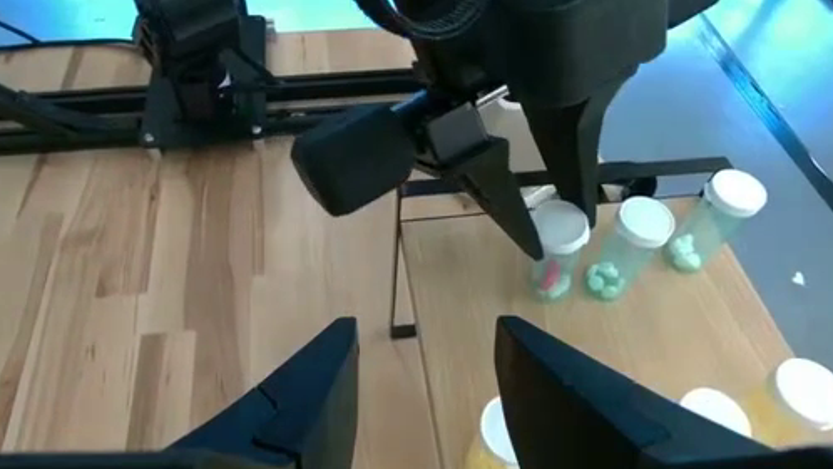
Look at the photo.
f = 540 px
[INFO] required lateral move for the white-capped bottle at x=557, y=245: right
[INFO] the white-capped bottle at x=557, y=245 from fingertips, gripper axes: 0.075 m to the right / 0.039 m down / 0.155 m forward
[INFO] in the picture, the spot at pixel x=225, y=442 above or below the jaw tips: below
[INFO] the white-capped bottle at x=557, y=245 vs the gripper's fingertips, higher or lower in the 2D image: higher
